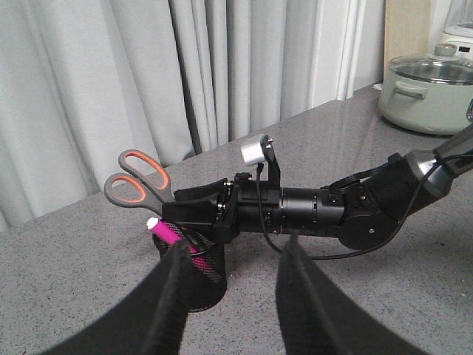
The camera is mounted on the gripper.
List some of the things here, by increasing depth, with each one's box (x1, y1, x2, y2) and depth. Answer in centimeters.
- scissors with orange-gray handles: [104, 149, 174, 215], 43.2 cm
- black mesh pen holder: [152, 222, 227, 312], 44.1 cm
- white curtain: [0, 0, 316, 230], 58.3 cm
- pot with glass lid: [379, 44, 473, 135], 80.4 cm
- wooden board: [384, 0, 431, 76], 115.1 cm

